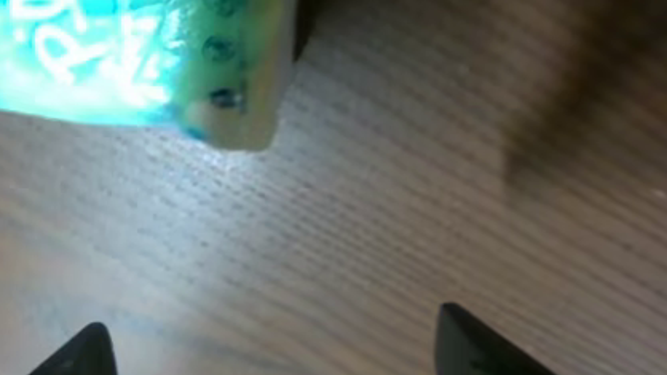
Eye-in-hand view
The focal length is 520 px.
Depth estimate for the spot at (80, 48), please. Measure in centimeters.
approximately 7.1 centimeters
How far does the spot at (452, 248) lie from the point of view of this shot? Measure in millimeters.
approximately 134 millimeters
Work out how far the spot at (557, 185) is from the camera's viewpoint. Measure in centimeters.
approximately 11.9 centimeters
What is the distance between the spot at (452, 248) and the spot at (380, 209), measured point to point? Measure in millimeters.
approximately 21 millimeters
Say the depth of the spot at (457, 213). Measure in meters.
approximately 0.127 meters
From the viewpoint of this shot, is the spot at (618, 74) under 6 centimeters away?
no
